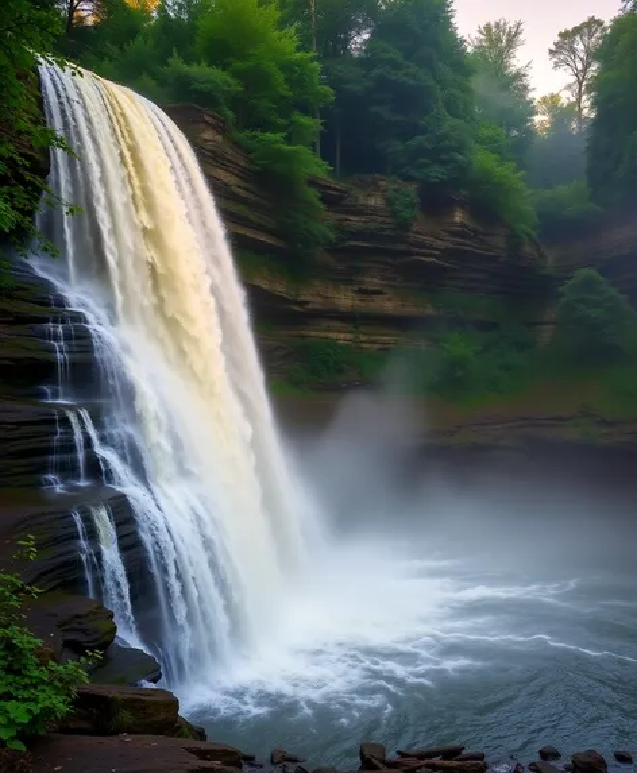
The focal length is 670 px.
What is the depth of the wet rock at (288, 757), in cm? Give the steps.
Endpoints: (270, 761), (302, 759)
Physical size ≈ 37.3 cm
Size in pixels = √((302 - 270)² + (761 - 759)²) = 32 px
Distance from the camera = focal length · physical size / size in pixels = 670 · 37.3 / 32 = 781.0 cm
